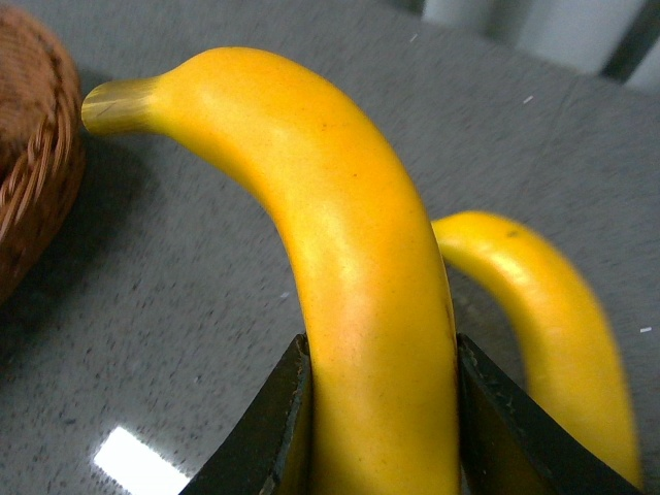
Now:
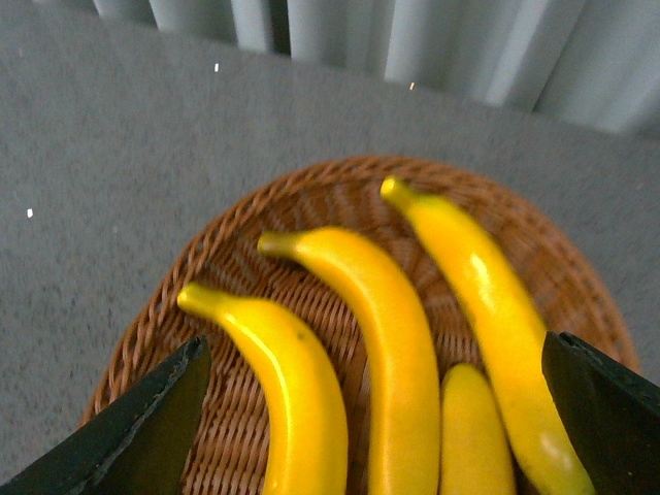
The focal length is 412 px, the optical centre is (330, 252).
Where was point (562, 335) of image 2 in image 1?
on the gripper
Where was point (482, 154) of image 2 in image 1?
out of view
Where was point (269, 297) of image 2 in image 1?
out of view
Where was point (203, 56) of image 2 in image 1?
[507, 70]
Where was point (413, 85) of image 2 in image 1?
out of view
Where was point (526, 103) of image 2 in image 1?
out of view
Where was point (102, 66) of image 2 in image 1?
[365, 75]
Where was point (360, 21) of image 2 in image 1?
out of view
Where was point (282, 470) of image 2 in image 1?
out of view
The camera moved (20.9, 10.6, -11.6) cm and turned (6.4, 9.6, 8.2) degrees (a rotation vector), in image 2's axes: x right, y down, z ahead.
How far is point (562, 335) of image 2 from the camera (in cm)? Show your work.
Same point in image 1: it moves with the camera, so can't triangulate
Estimated depth ≈ 9.6 cm
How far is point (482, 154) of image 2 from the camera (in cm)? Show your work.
Same point in image 1: out of view, so can't triangulate
Estimated depth ≈ 38.0 cm
